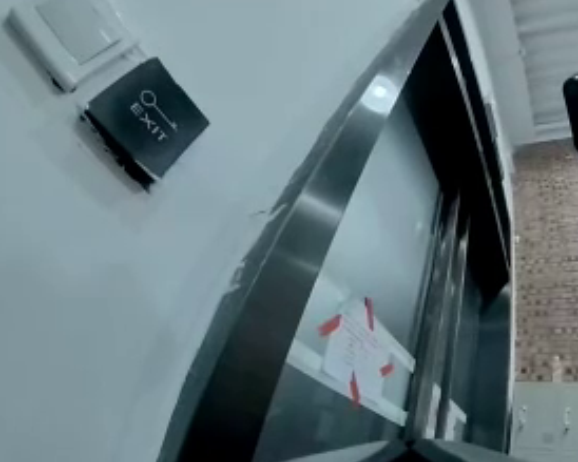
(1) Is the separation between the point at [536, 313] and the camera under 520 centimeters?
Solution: yes
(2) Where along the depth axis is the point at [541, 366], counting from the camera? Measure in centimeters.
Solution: I'd say 176.9 centimeters.
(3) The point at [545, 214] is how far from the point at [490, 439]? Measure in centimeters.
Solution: Approximately 272.8 centimeters.
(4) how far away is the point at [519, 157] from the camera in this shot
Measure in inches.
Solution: Estimated at 151.0 inches.
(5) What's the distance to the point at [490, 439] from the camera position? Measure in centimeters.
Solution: Close to 133.2 centimeters.
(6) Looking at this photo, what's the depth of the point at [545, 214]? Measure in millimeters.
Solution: 2816 millimeters.
